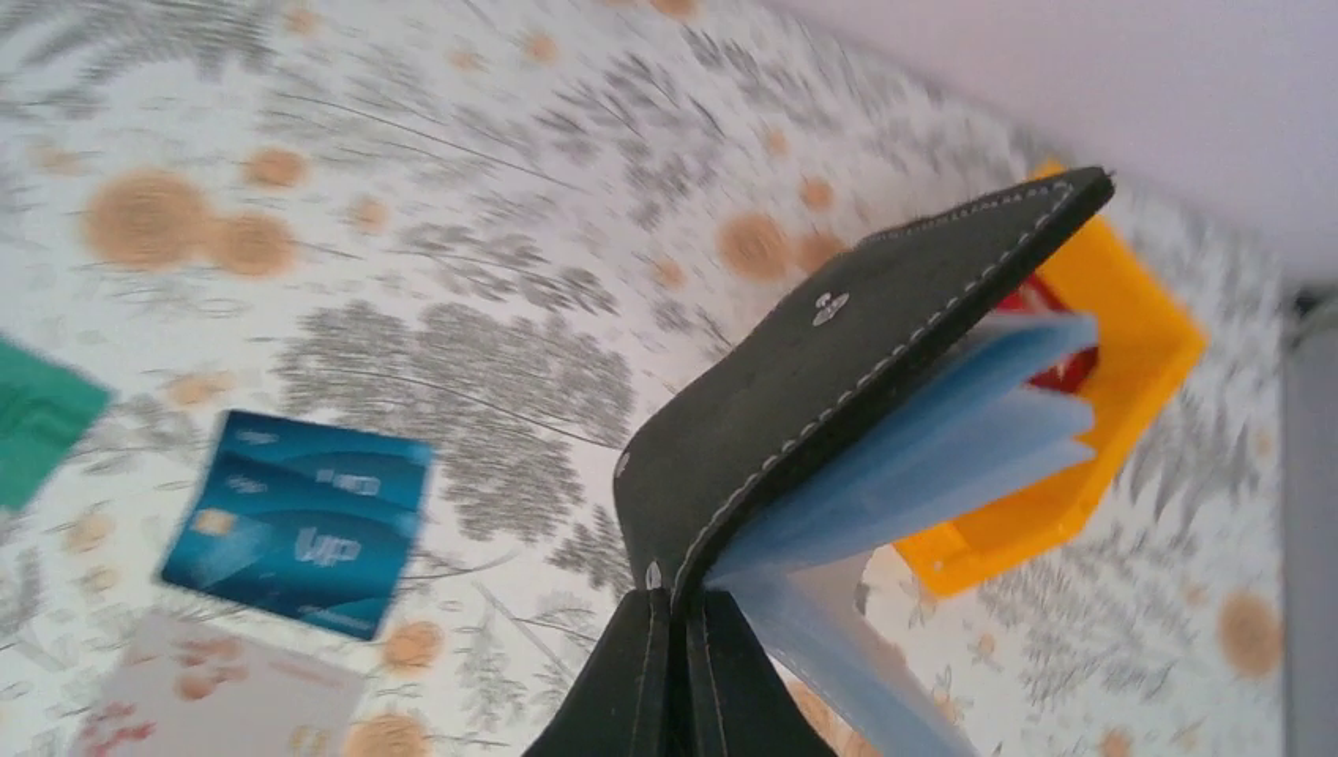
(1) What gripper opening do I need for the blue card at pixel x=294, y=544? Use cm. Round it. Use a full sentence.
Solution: Measured across, the blue card at pixel x=294, y=544 comes to 5 cm.
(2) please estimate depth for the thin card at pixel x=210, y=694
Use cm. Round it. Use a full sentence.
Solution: Along the camera's viewing axis, the thin card at pixel x=210, y=694 is 25 cm out.
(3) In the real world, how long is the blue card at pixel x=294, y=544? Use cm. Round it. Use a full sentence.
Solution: From one end to the other, the blue card at pixel x=294, y=544 is roughly 8 cm.
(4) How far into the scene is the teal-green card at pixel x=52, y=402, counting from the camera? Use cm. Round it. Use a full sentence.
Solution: The camera sees the teal-green card at pixel x=52, y=402 at a depth of 26 cm.
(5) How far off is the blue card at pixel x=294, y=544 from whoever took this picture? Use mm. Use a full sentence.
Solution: The camera sees the blue card at pixel x=294, y=544 at a depth of 272 mm.
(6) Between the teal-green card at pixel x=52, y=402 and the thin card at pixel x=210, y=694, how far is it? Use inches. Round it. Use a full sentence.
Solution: The direct distance between the thin card at pixel x=210, y=694 and the teal-green card at pixel x=52, y=402 works out to 5 in.
